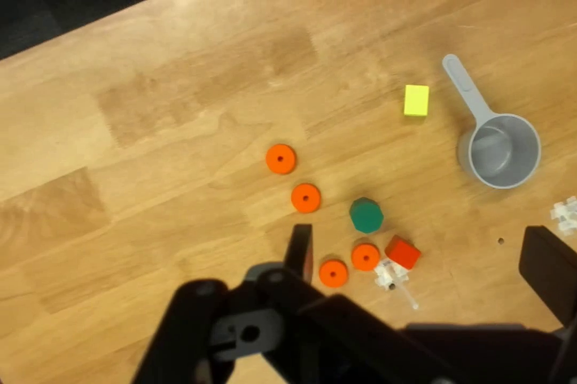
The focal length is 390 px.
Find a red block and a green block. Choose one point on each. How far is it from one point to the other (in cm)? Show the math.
Red block: at (404, 253), depth ~ 48.6 cm
Green block: at (366, 216), depth ~ 47.1 cm
Gap across the image ~ 6.7 cm
Depth gap = 48.6 - 47.1 = 1.5 cm
Distance = sqrt(gap across the image**2 + depth gap**2) = sqrt(6.7**2 + 1.5**2) = 6.9 cm
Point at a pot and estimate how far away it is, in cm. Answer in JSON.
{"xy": [520, 152], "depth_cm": 49.0}
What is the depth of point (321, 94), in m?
0.490
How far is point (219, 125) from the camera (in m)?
0.487
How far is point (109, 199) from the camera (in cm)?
49.0
